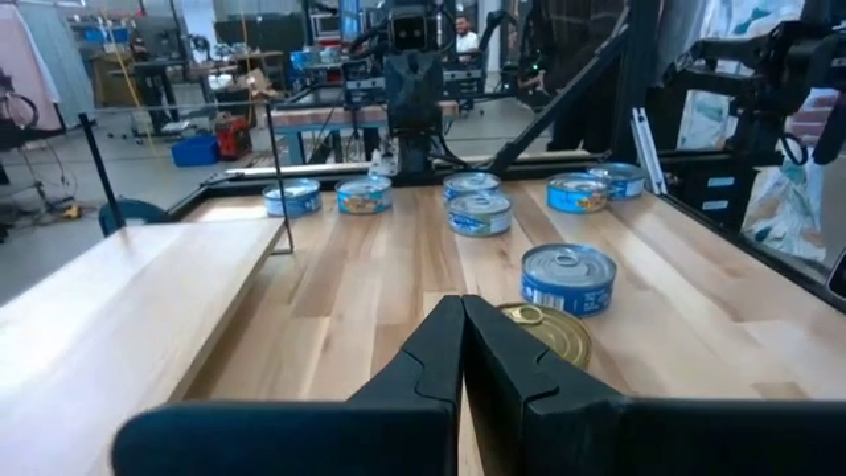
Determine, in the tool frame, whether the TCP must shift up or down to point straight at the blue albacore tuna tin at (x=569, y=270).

Down

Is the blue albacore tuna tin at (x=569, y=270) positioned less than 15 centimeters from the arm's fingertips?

No

